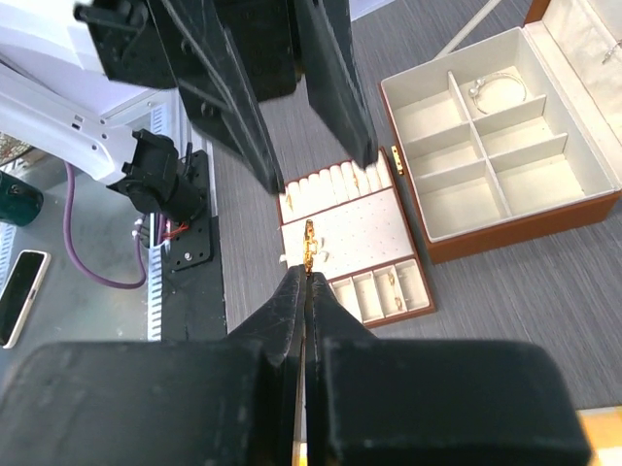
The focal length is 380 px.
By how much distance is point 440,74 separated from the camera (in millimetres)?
468

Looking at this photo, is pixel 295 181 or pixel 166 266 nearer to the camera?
pixel 295 181

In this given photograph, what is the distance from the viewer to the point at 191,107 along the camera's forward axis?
7.30 inches

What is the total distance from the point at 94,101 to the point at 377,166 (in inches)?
23.35

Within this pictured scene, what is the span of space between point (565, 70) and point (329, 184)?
11.00 inches

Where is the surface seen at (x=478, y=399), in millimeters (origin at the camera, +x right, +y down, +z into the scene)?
(14, 14, 31)

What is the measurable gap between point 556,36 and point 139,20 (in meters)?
0.408

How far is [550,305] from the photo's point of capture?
36.7 cm

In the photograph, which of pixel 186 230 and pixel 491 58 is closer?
pixel 491 58

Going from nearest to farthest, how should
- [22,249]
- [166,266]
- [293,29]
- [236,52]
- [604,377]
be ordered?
[236,52], [293,29], [604,377], [166,266], [22,249]

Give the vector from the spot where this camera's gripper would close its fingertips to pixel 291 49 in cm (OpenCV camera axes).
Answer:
(-0.8, -10.9, 3.9)

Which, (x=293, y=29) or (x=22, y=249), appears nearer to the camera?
(x=293, y=29)

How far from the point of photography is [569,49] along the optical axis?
0.382 m

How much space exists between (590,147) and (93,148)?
506 mm

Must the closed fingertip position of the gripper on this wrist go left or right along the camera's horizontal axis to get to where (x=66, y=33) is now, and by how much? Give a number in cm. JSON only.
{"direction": "left", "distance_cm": 16.2}

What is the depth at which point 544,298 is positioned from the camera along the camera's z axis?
0.371 meters

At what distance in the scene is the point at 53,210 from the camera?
724 millimetres

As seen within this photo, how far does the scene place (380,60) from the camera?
562 mm

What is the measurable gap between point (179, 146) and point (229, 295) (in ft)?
0.980

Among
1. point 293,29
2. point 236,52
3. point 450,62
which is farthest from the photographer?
point 450,62

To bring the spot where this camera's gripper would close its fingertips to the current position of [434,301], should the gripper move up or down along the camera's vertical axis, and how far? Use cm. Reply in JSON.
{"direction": "down", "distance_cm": 5.6}

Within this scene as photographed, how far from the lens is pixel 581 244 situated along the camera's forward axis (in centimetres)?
37.6

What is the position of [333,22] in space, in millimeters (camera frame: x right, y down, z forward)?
(8, -84, 151)

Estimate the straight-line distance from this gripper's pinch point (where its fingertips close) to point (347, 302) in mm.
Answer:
297

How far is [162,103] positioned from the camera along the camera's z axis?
0.717 m

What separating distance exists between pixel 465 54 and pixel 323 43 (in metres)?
0.368

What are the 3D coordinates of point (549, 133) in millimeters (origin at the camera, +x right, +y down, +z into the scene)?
(266, -111, 423)
